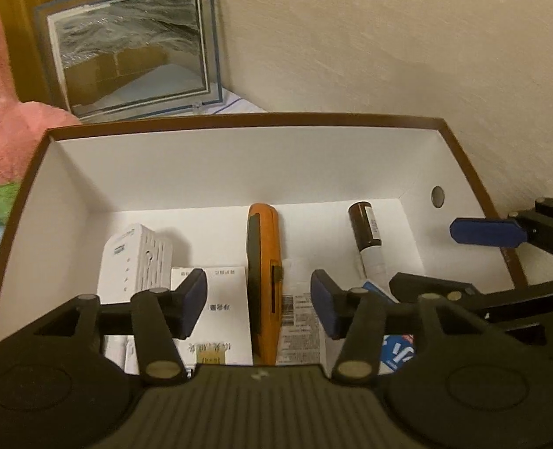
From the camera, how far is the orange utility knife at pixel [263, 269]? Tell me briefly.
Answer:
Around 257mm.
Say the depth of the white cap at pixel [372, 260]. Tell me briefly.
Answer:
The white cap at pixel [372, 260] sits about 284mm away.
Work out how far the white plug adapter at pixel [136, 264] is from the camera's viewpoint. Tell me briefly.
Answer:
The depth is 221mm.
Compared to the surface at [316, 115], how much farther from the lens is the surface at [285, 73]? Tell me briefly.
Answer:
My estimate is 121mm.
